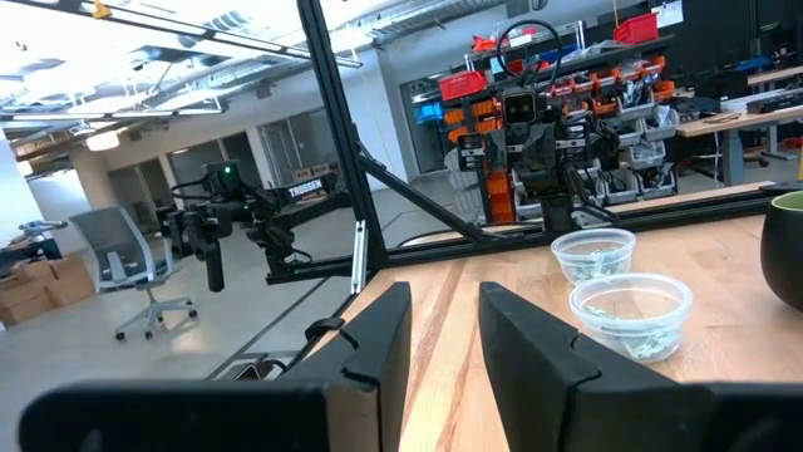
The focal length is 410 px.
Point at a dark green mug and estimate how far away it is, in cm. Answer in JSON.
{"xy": [782, 236], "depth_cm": 36.7}
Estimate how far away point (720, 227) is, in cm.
61.3
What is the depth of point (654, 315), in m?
0.415
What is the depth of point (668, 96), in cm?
201.4
